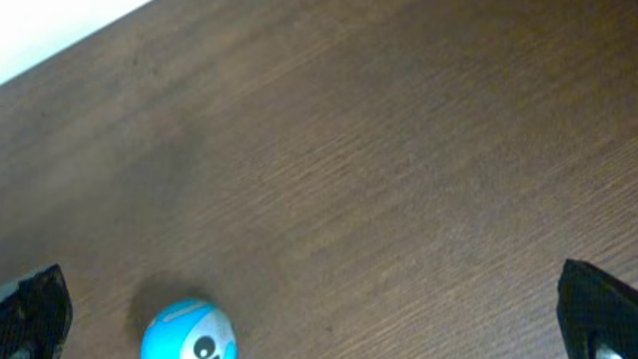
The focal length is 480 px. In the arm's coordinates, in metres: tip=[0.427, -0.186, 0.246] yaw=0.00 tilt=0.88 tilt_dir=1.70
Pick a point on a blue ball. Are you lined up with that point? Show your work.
Blue ball: pixel (191, 349)
Spot straight below the gripper: (362, 325)
Offset right in the picture: about -0.098 m
Offset up in the picture: about -0.014 m
Picture right, in the arm's axes = (cos(yaw), sin(yaw)) = (cos(0.00), sin(0.00)) = (1.000, 0.000)
Picture up, in the arm's axes = (-sin(yaw), cos(yaw)) = (0.000, 1.000)
Move = offset right * picture right + offset up * picture up = -0.098 * (1.000, 0.000) + (-0.014) * (0.000, 1.000) = (-0.098, -0.014) m
Goal = tip + move = (0.427, -0.186) + (-0.098, -0.014) = (0.329, -0.200) m
Distance to move = sqrt((-0.098)^2 + (-0.014)^2) = 0.099 m
Lined up (within 0.02 m)? 0.099 >= 0.02, so no
